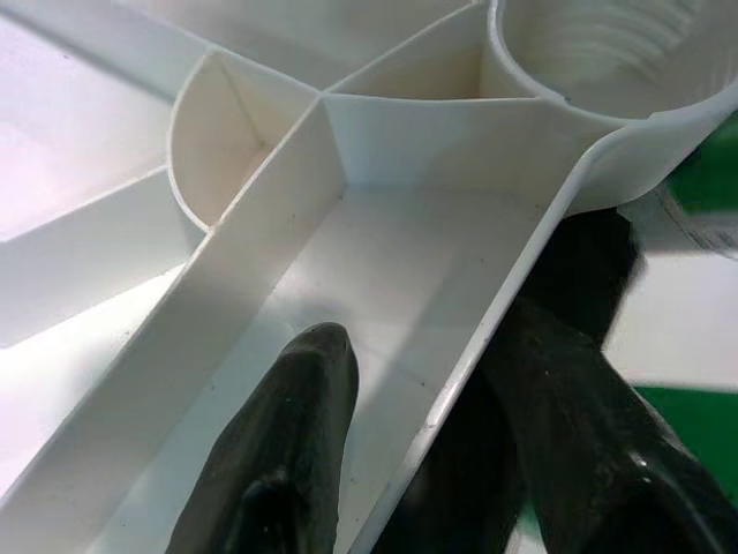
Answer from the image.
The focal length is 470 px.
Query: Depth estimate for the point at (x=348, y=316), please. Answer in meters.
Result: 0.13 m
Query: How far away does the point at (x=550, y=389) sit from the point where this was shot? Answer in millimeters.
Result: 69 mm
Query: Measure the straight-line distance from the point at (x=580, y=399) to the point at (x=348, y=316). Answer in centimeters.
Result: 8 cm
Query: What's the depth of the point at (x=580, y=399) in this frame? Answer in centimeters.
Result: 7 cm
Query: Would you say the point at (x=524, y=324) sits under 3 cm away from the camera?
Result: no
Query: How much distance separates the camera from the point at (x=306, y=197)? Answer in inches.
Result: 5 in
